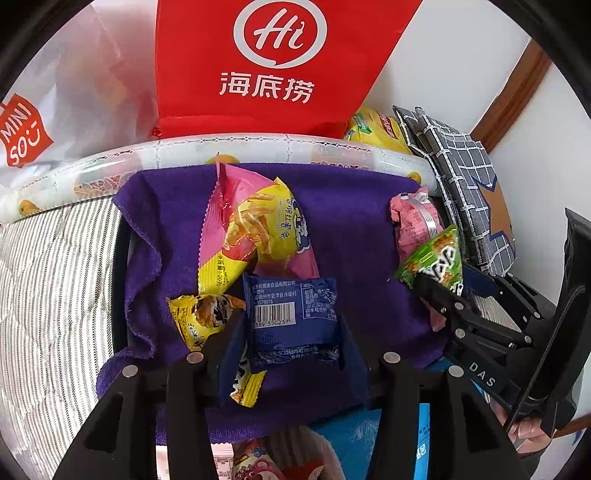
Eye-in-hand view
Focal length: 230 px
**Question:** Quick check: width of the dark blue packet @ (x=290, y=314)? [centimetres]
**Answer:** 4.4 cm

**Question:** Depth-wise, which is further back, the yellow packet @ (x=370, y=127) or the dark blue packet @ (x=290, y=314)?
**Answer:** the yellow packet

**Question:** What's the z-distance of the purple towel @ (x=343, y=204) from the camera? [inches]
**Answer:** 9.4 in

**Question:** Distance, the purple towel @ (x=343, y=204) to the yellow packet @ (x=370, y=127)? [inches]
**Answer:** 6.0 in

